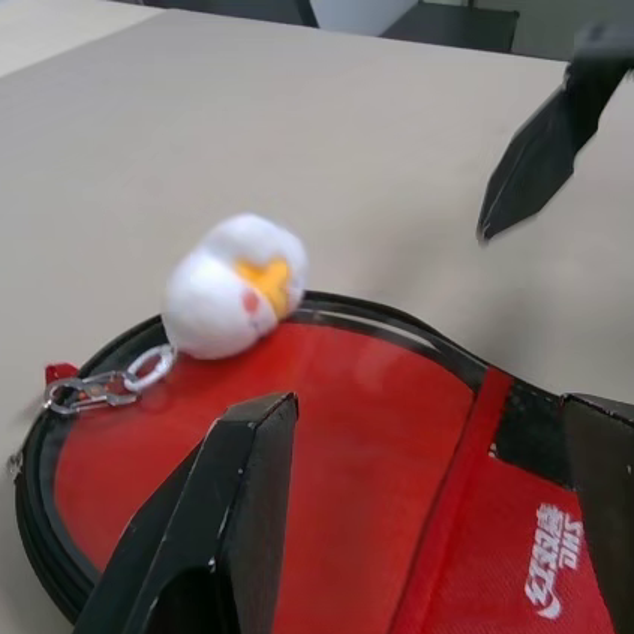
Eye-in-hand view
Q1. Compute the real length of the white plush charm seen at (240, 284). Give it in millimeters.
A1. Roughly 69 mm at its longest.

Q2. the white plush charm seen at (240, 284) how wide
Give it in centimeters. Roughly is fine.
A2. 5 cm

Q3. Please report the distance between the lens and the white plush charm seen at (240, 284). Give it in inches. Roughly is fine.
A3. Roughly 9 in.

